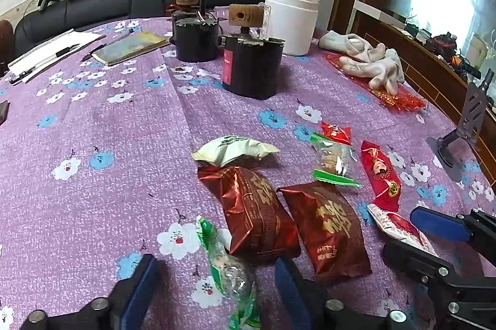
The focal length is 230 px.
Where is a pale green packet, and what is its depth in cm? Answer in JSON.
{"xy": [235, 149], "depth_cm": 15.0}
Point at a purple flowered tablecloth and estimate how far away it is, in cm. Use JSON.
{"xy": [100, 202], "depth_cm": 14.1}
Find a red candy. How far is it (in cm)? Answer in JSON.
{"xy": [380, 175], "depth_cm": 15.0}
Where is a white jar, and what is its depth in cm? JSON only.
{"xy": [291, 25], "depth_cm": 25.5}
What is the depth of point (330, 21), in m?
1.051
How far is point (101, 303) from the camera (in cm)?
7.3
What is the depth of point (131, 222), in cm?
13.5
